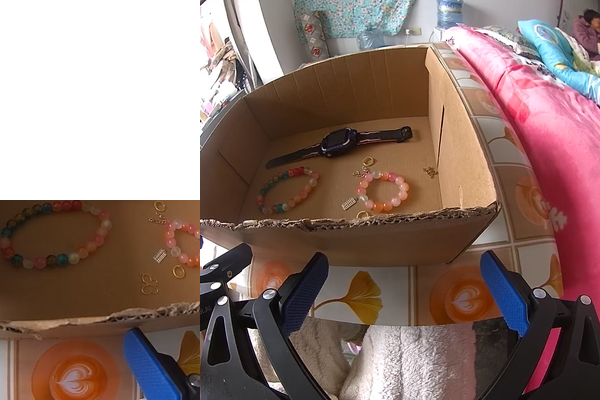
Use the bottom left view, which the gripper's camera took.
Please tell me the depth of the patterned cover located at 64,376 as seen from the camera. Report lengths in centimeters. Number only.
17.1
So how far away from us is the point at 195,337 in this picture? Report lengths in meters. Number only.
0.205
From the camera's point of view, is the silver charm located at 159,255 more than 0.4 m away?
no
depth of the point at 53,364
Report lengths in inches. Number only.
6.7
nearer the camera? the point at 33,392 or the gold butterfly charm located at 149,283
point at 33,392
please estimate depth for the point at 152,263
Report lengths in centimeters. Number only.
21.3
